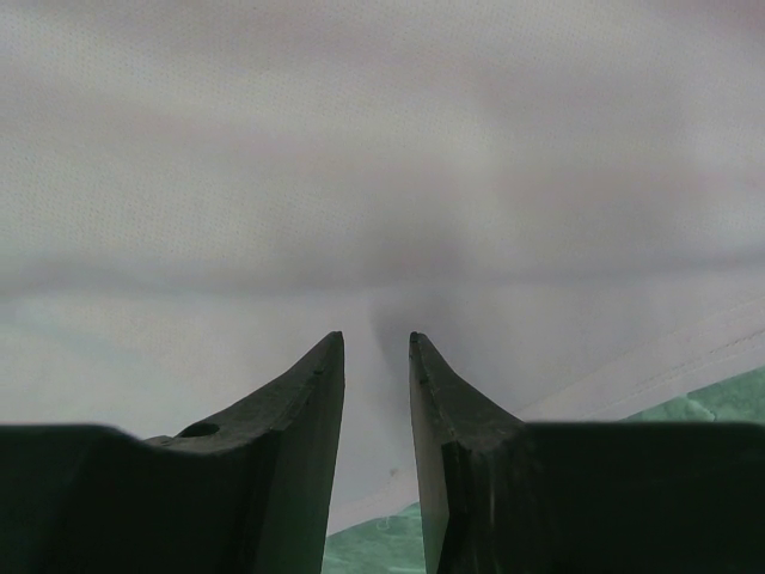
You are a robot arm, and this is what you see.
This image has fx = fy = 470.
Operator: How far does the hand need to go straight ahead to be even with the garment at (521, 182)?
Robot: 5.0 centimetres more.
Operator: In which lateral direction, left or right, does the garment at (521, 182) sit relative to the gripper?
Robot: Right, as far as I can tell.
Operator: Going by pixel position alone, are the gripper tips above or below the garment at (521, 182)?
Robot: In the image, the gripper tips are below the garment at (521, 182).
